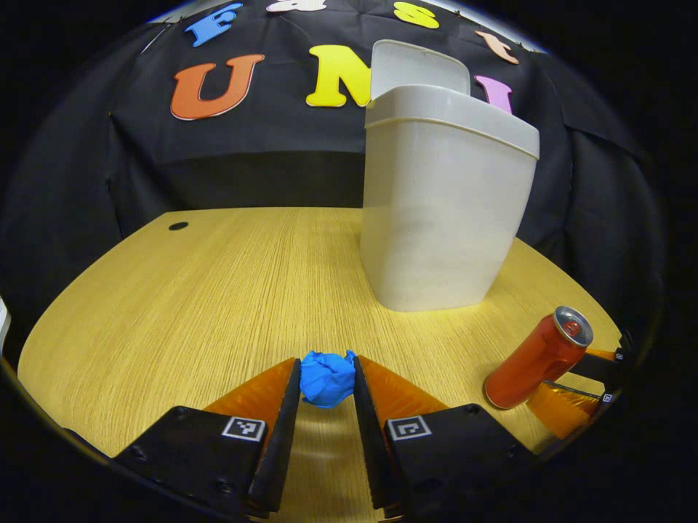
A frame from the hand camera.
Am I right that the point at column 410, row 195 is closer to the camera than the point at column 289, row 360, or not? -> no
Work out how far the point at column 483, row 197 is from the camera's viewpoint. Use m. Leave out the unit. -> 0.193
What's the distance between the point at column 410, row 195 and the point at column 230, row 138 in m? Leave out the unit. -> 0.560
Say which is nearer to the lens: the point at column 411, row 184 or the point at column 303, row 332. -> point at column 411, row 184
Can you tell me whether the point at column 230, row 138 or the point at column 473, row 389 is closer to the camera? -> point at column 473, row 389
What's the length of the vector from the point at column 303, row 332 to the point at column 473, row 389 in m? Leave out the unit. -> 0.195
How far is the point at column 289, row 360 to the point at column 411, row 184 in m? Leave out the unit. -> 0.183
